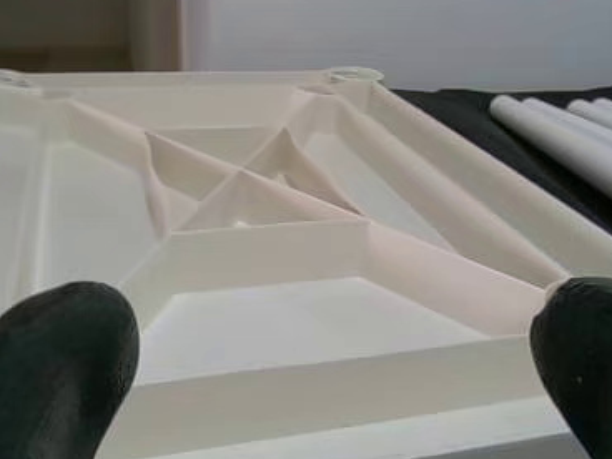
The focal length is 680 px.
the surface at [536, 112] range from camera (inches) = 22.7
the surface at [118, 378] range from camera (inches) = 3.7
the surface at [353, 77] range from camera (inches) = 20.6
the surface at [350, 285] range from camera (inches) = 11.2
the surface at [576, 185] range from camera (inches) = 18.4
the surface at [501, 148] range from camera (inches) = 20.5
